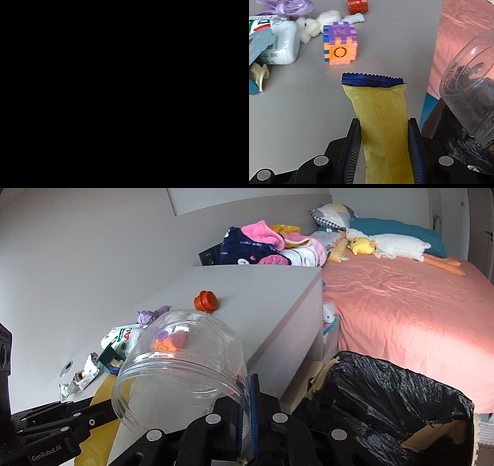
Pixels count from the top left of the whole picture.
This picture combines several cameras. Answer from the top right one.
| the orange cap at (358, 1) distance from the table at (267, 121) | 22cm |
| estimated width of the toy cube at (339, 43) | 4cm |
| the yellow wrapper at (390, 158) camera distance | 10cm |
